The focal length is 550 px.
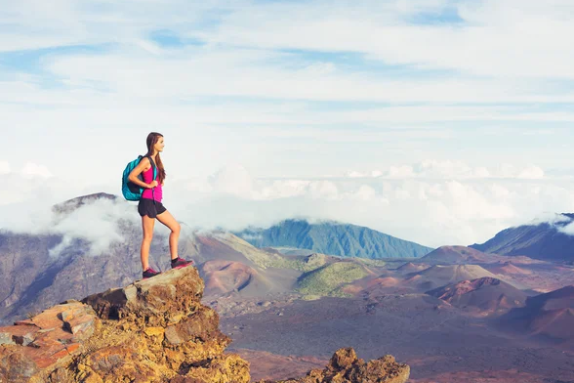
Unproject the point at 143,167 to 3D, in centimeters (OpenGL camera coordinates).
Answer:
(-276, 46, -1060)

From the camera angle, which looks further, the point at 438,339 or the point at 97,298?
the point at 438,339

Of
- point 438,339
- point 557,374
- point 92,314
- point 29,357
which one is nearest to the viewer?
point 29,357

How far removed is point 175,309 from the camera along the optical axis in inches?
430

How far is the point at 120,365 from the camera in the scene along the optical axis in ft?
29.7

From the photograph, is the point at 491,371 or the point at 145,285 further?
the point at 491,371

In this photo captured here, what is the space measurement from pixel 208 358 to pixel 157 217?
299cm

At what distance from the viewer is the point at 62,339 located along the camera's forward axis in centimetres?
953

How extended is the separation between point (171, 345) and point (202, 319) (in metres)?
0.83

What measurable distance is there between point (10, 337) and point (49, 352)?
807 millimetres

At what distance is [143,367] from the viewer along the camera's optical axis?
30.5ft

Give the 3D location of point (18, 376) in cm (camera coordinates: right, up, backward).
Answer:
(-406, -279, -830)

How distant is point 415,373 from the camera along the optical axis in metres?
58.3

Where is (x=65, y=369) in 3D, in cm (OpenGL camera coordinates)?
(-354, -285, -881)

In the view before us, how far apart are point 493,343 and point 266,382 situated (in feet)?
232

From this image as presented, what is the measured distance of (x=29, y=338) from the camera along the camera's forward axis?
9.43 metres

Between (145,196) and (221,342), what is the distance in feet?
10.9

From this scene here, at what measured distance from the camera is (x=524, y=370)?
5969 centimetres

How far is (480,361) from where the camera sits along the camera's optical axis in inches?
2556

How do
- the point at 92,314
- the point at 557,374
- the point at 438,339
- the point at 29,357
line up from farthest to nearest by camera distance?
the point at 438,339
the point at 557,374
the point at 92,314
the point at 29,357

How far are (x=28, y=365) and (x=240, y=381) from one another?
150 inches

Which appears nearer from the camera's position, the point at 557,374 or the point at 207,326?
the point at 207,326

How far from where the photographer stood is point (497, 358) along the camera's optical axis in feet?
217
